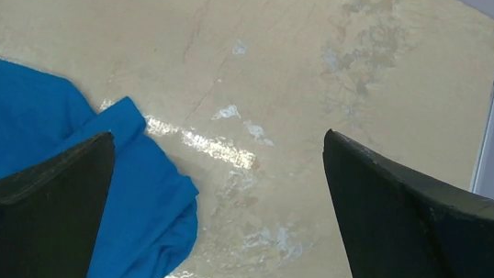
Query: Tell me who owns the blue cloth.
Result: I can't tell who owns the blue cloth from a photo.
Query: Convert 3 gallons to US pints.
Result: Three US gallons is 24 US pints.
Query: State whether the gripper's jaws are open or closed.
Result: Open
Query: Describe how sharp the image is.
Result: The image is somewhat soft and low in resolution, though the main shapes are still clear.
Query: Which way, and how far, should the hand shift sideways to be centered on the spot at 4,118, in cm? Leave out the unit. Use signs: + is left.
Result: +19.8
